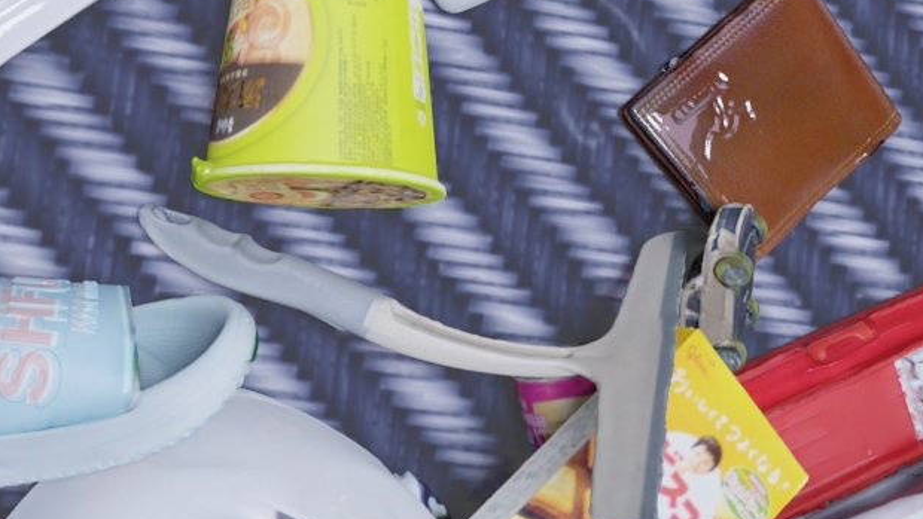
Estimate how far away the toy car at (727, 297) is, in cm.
65.4
